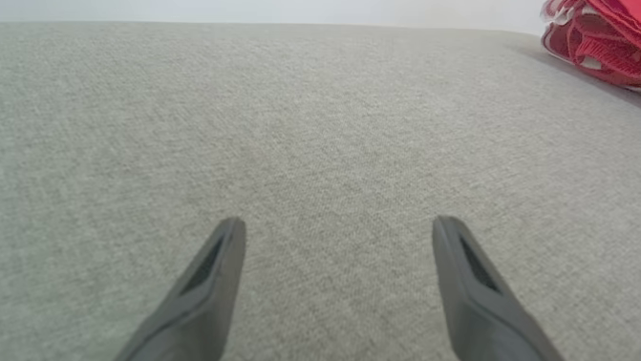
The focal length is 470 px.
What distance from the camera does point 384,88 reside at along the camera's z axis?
0.232 m

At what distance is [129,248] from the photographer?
10.9 centimetres

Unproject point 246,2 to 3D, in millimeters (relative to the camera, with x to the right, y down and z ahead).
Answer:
(-76, -183, 483)

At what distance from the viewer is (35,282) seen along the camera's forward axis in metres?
0.097

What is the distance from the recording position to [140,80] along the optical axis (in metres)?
0.185

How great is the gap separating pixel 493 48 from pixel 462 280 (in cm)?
32.0

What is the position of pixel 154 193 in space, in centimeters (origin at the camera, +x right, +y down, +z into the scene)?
(-4.5, 0.3, 12.7)

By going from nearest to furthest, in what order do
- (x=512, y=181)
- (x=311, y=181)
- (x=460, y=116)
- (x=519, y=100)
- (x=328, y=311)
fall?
(x=328, y=311) → (x=311, y=181) → (x=512, y=181) → (x=460, y=116) → (x=519, y=100)

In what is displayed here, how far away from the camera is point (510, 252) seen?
0.459ft

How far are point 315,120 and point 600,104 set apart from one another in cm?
20.9

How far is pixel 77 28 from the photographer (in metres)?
0.227

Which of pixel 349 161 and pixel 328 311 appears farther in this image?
pixel 349 161

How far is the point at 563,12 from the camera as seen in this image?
1.232ft

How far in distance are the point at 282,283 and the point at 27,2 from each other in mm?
386

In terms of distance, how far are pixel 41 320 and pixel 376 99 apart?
0.162 m

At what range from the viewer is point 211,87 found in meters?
0.192

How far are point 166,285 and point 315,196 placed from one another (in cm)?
5.3

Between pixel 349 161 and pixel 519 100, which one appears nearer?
pixel 349 161

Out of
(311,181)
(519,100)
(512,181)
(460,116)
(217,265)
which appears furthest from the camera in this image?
(519,100)

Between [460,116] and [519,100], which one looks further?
[519,100]

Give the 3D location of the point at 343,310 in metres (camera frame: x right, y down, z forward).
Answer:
(0.005, 0.030, 0.108)

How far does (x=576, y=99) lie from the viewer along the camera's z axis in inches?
11.38

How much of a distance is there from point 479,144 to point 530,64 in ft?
0.586
